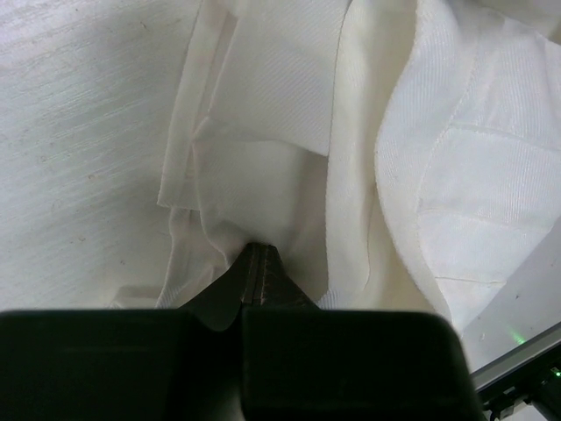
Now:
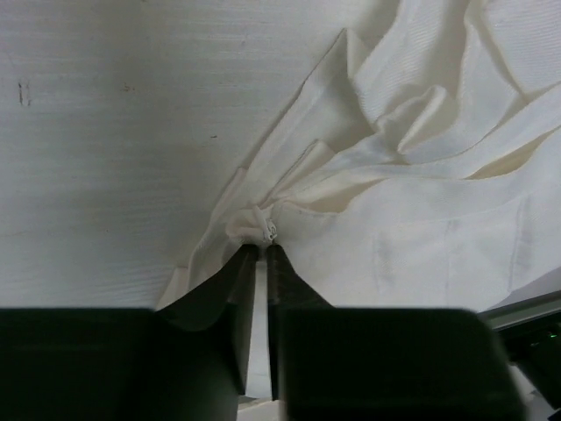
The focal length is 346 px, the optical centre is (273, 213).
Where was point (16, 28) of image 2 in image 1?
out of view
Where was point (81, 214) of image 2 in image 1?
out of view
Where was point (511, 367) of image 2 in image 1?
on the gripper
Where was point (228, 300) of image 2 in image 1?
on the gripper
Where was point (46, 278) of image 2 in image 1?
out of view
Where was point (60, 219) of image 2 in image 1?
out of view
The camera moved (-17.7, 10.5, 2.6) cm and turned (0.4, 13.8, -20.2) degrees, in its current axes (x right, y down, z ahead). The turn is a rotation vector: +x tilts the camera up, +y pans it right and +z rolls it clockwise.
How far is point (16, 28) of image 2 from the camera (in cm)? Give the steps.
Same point in image 1: out of view, so can't triangulate
Depth ≈ 7.8 cm
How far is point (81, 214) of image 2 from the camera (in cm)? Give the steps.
Same point in image 1: out of view, so can't triangulate
Depth ≈ 11.5 cm
